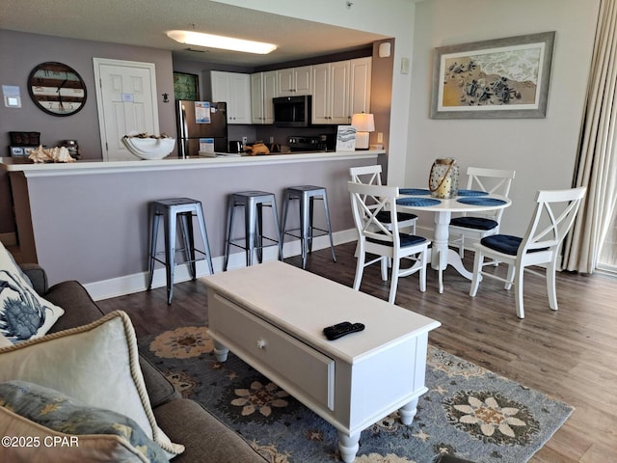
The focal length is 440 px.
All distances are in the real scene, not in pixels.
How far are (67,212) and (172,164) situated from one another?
2.73 ft

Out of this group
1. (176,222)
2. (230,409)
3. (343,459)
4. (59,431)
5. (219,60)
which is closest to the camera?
(59,431)

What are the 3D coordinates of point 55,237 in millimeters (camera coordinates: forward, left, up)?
(3127, 1816, -45)

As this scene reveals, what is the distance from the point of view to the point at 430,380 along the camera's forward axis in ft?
7.63

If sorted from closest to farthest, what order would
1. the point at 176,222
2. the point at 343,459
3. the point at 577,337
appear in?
the point at 343,459 < the point at 577,337 < the point at 176,222

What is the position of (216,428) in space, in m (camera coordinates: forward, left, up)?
(1.18, 0.25, -0.53)

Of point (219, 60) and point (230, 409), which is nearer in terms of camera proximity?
point (230, 409)

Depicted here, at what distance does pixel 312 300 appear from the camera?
2.12 metres

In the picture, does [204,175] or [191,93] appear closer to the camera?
[204,175]

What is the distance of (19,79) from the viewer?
4734 millimetres

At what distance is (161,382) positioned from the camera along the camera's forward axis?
1363 mm

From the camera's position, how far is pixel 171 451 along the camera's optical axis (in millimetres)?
1067

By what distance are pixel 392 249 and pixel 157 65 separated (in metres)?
4.19

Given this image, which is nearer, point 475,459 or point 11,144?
point 475,459

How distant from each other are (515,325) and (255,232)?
7.79 ft

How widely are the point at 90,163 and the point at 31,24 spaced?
231 cm

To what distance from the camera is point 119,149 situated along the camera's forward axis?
550 cm

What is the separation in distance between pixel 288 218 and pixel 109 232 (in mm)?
1793

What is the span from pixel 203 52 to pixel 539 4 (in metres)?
4.03

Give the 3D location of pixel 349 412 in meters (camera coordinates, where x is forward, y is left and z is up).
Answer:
(1.67, -0.16, -0.69)

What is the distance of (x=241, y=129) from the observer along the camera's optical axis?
24.4ft

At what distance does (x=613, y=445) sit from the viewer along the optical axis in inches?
73.9

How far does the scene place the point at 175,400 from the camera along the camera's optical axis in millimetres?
1308
